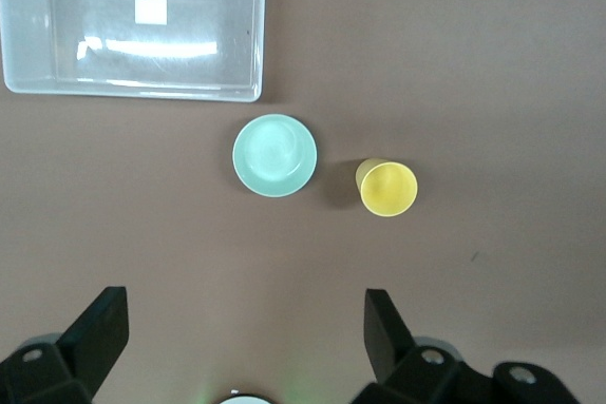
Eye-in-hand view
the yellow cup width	8.3 centimetres
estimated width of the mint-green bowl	12.3 centimetres
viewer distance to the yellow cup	59.6 centimetres
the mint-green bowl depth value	62.6 centimetres
